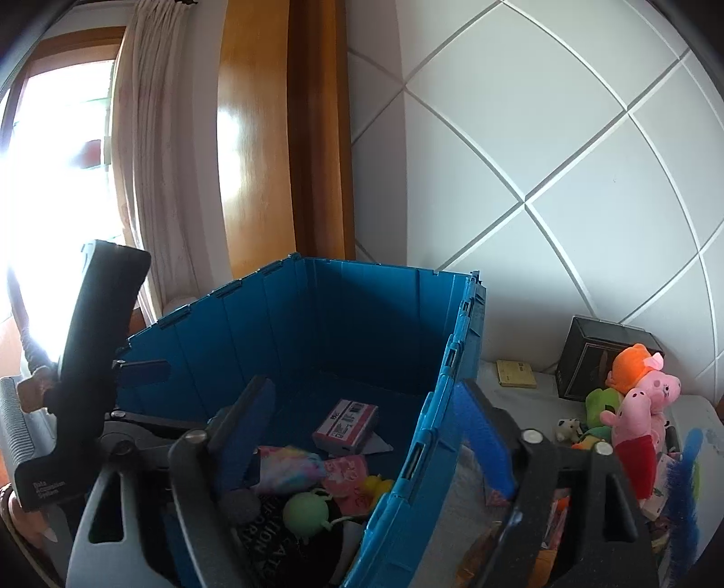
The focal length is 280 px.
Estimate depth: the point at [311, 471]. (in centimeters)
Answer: about 32.6 cm
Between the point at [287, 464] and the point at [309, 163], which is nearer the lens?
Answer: the point at [287, 464]
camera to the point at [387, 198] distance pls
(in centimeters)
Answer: about 70.1 cm
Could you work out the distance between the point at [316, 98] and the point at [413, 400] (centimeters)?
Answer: about 77.6 cm
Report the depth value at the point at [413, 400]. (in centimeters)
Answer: about 60.7 cm
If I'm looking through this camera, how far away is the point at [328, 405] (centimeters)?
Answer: about 60.3 cm
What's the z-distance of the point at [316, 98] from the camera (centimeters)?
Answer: about 55.0 cm
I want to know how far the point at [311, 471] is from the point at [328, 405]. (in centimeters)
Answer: about 27.8 cm
